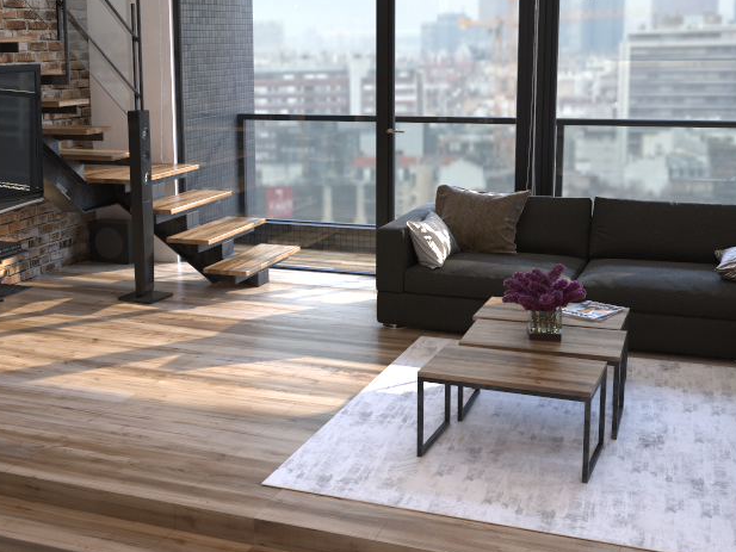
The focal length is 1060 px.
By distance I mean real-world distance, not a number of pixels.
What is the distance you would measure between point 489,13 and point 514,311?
8.28ft

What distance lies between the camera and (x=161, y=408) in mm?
4725

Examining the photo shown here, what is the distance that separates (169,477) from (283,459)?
46 cm

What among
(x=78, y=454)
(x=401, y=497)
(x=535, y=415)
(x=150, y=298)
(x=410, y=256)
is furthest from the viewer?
(x=150, y=298)

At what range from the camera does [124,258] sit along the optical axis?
25.3 feet

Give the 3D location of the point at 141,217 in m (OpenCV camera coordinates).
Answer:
(-1.42, -0.37, 6.54)

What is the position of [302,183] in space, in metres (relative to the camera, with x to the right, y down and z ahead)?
(-0.46, -0.65, 7.41)

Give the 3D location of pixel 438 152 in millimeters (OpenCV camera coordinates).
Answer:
(464, -825, 7062)

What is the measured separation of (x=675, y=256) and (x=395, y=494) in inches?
114

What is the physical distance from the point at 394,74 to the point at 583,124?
4.18 ft

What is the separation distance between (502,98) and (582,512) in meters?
3.66

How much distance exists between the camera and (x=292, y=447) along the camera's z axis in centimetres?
430

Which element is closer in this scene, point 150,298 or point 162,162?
point 150,298

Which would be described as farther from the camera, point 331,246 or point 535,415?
point 331,246

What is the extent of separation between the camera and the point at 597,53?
6.61 metres

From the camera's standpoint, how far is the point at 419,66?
6.98 metres

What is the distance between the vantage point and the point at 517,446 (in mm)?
4337

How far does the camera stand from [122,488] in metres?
3.88

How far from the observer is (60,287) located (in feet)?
22.9

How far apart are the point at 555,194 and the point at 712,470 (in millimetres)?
3008

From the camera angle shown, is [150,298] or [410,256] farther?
[150,298]

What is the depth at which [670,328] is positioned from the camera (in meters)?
5.51

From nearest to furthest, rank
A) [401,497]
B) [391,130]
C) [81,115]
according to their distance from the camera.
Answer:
1. [401,497]
2. [391,130]
3. [81,115]
